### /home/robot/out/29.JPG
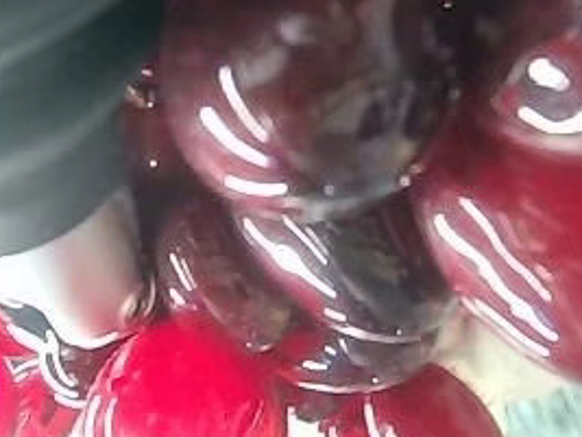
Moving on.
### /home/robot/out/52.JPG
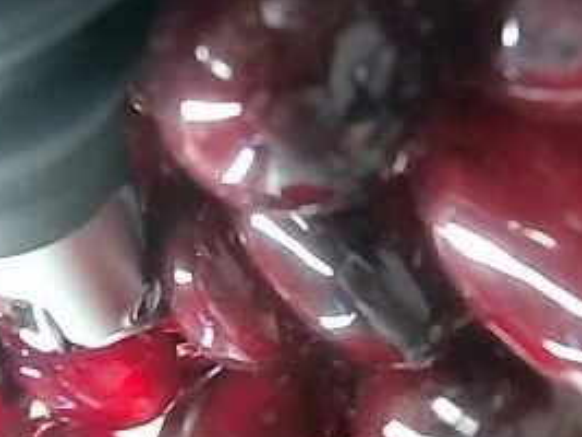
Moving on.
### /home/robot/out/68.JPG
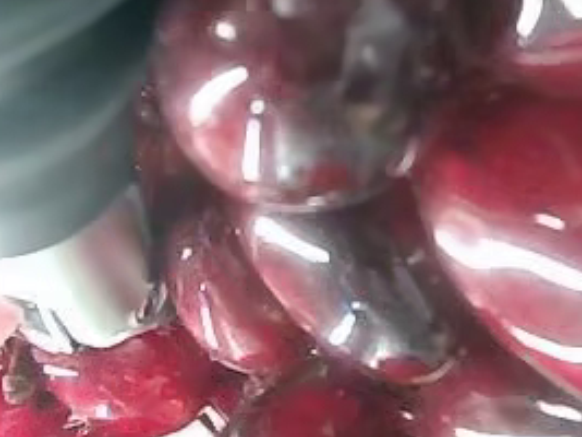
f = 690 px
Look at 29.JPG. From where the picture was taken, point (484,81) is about 6 cm away.
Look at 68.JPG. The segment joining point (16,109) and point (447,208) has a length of 4 cm.
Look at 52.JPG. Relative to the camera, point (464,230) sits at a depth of 7 cm.
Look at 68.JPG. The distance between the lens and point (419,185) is 7 cm.
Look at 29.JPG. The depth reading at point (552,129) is 6 cm.
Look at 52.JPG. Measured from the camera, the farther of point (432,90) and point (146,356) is point (146,356).
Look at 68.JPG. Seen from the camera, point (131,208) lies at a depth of 8 cm.
